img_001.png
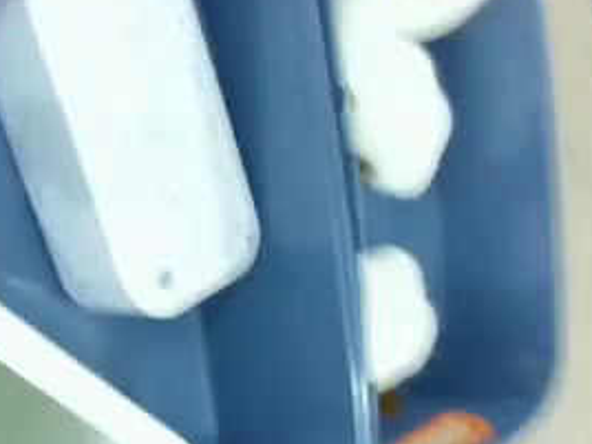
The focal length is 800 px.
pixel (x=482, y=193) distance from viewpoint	49 cm.
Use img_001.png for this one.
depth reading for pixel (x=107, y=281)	28 cm.
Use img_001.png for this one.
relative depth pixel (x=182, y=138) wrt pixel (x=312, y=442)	-5 cm.
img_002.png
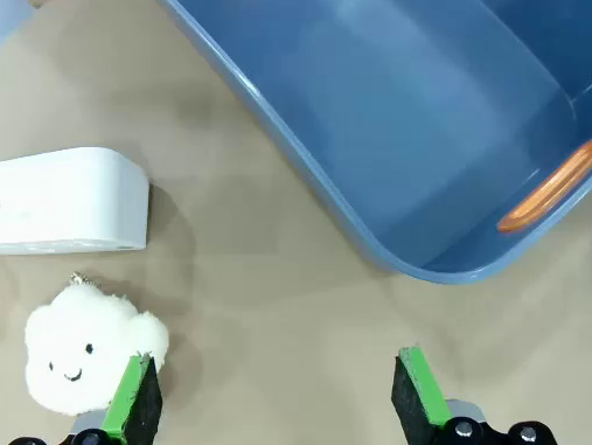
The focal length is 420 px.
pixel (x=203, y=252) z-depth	25 cm.
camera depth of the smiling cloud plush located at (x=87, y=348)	21 cm.
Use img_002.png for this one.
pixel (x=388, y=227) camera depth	24 cm.
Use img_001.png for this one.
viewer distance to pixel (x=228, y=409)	37 cm.
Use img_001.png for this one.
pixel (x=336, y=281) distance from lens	32 cm.
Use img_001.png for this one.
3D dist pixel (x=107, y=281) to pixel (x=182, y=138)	6 cm.
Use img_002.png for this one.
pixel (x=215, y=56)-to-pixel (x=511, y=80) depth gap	7 cm.
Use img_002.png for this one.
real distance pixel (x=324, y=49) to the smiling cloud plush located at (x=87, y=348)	24 cm.
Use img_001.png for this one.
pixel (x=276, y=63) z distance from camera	31 cm.
